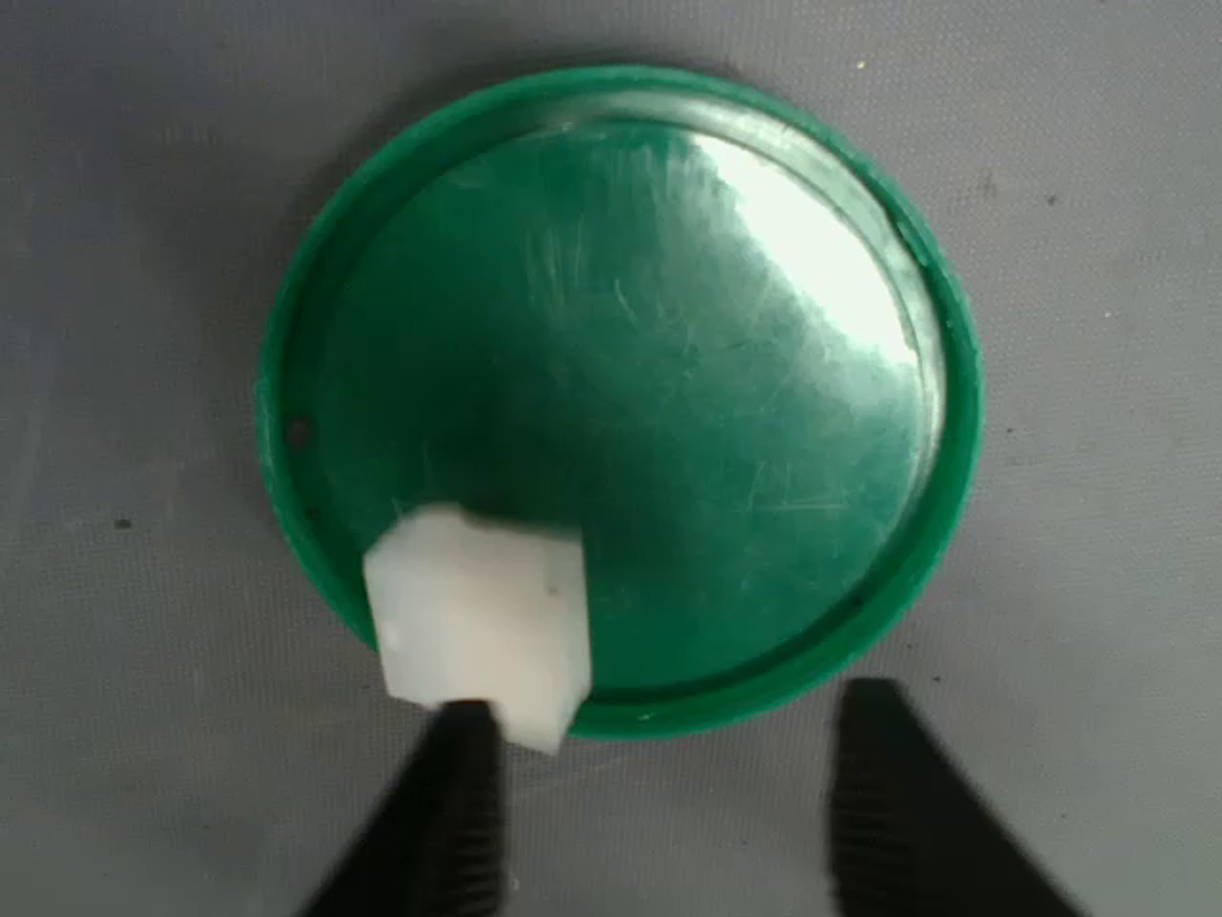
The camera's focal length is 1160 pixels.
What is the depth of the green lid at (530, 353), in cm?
14.3
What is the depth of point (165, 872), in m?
0.18
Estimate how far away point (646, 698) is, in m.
0.16
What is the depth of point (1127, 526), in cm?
15.7
